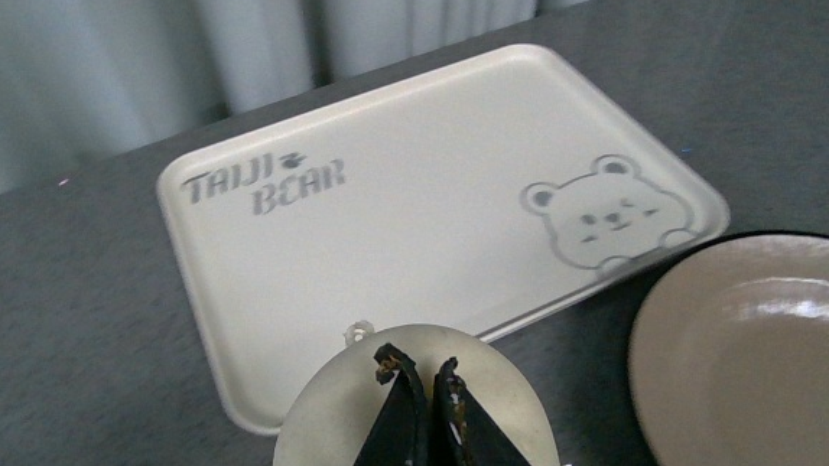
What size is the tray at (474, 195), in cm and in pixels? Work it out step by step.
Real span ≈ 38.9 cm
Edges: (193, 310), (632, 121)
Span in the image = sqrt((632 - 193)^2 + (310 - 121)^2) = 478 px
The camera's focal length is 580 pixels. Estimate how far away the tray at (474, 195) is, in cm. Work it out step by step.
Distance from the camera = focal length * real span / span in the image = 580 * 38.9 / 478 = 47.2 cm
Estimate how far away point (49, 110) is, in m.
0.47
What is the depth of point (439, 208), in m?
0.45
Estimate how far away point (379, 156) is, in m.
0.50
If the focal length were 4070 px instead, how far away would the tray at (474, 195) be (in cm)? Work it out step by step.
Distance from the camera = focal length * real span / span in the image = 4070 * 38.9 / 478 = 331.2 cm
